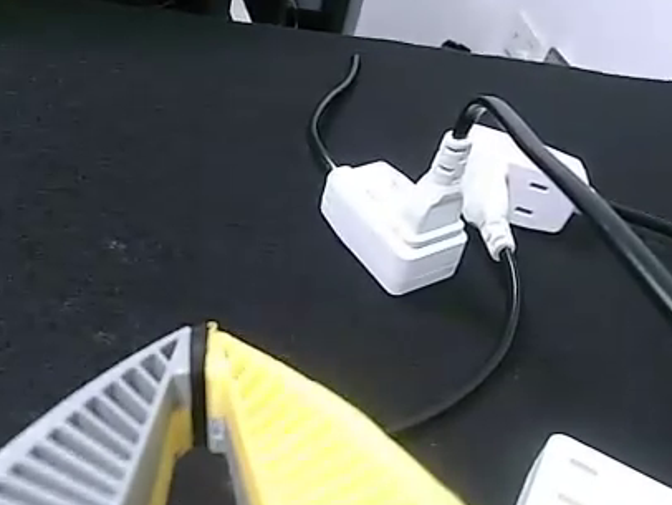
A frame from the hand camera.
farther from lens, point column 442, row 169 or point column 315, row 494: point column 442, row 169
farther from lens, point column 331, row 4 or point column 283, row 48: point column 331, row 4
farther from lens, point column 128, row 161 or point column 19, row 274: point column 128, row 161
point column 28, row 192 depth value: 24.5 centimetres
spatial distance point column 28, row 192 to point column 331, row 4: 186.8 centimetres
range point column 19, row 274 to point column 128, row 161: 7.0 centimetres
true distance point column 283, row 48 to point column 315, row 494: 30.5 centimetres
